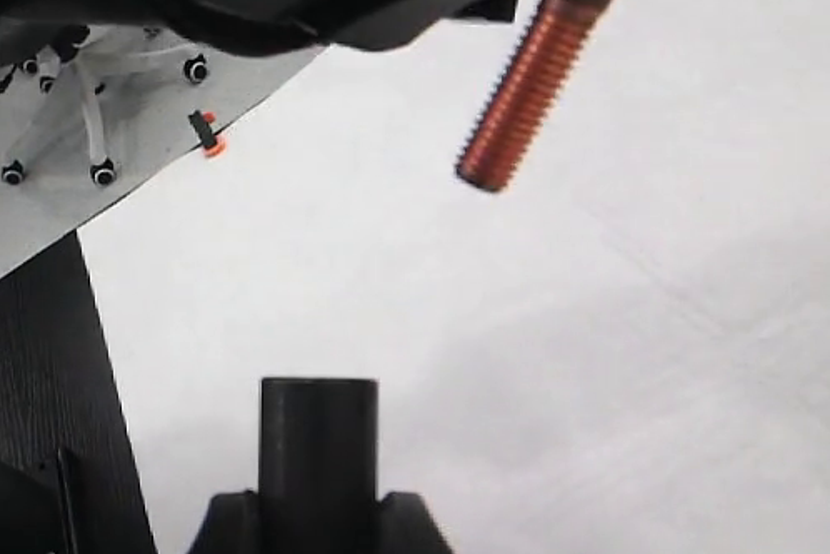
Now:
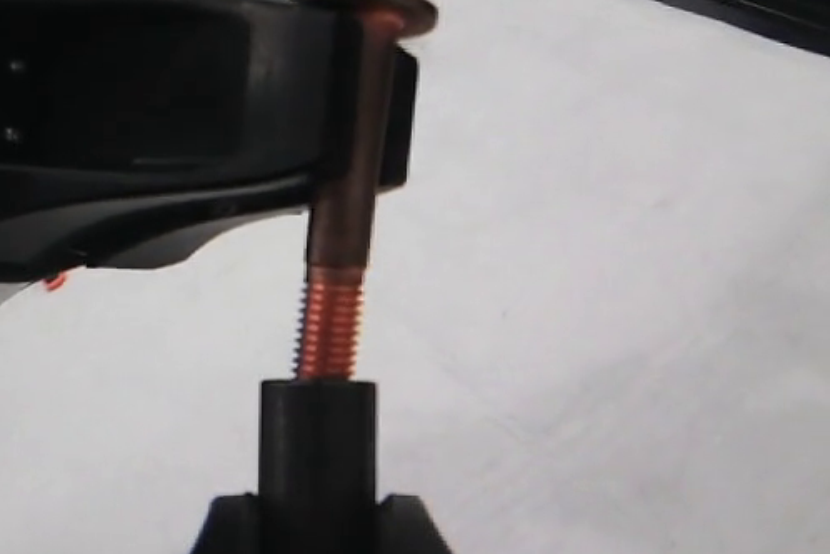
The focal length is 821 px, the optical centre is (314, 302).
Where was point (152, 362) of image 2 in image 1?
[308, 234]
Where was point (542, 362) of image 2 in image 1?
[742, 254]
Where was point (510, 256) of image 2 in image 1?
[712, 136]
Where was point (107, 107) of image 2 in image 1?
moved
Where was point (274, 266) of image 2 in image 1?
[439, 140]
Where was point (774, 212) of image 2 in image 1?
out of view
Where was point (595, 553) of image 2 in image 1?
[790, 458]
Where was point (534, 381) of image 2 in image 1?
[730, 273]
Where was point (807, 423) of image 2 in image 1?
out of view
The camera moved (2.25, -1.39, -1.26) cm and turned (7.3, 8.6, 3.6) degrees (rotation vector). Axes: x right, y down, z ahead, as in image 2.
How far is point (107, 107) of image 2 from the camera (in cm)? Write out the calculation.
Same point in image 1: it moved, so can't triangulate
Depth ≈ 11.6 cm
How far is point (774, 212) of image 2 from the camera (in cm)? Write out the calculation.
Same point in image 1: out of view, so can't triangulate
Depth ≈ 45.0 cm
